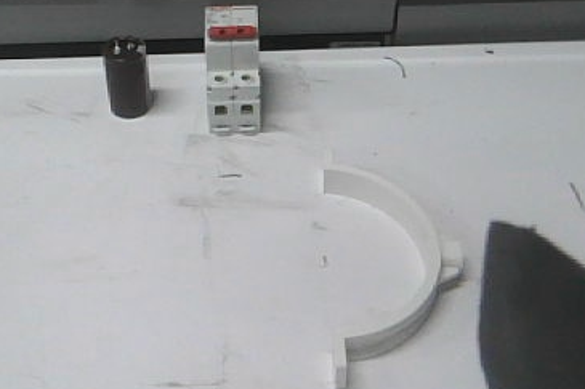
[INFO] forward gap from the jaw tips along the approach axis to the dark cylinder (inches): 15.4
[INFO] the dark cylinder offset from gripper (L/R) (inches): left by 2.7
